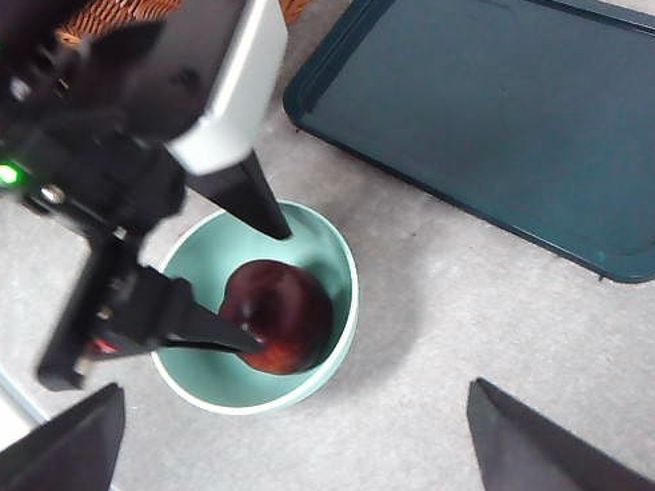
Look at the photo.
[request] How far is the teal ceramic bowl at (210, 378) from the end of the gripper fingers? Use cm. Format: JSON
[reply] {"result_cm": 22.3}
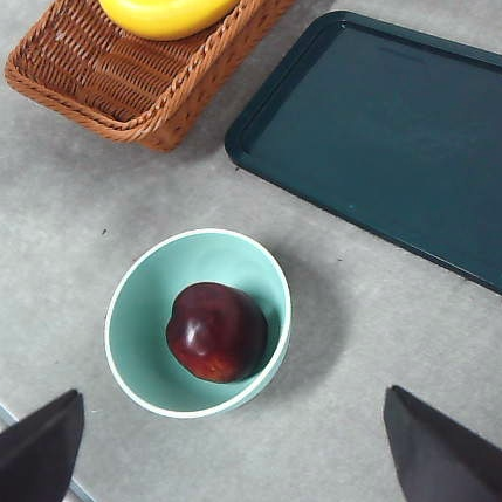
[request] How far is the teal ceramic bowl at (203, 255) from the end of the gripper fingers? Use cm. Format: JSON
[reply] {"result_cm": 24.4}
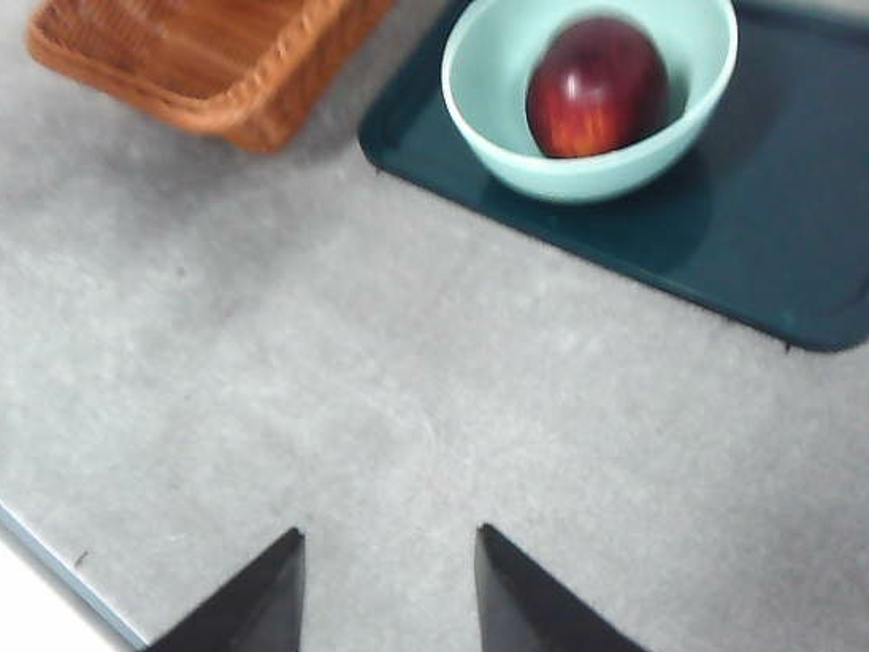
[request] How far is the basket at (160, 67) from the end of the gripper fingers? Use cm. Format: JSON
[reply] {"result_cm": 43.4}
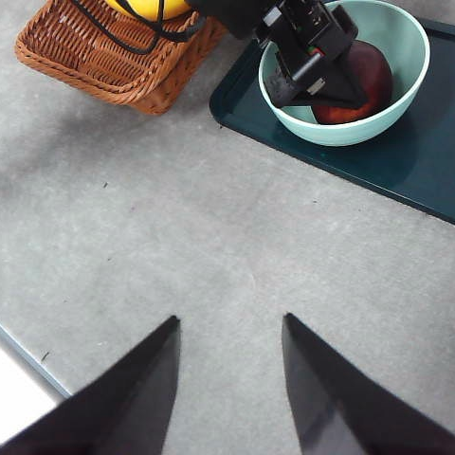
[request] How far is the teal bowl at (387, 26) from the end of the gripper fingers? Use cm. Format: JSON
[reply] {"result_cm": 29.9}
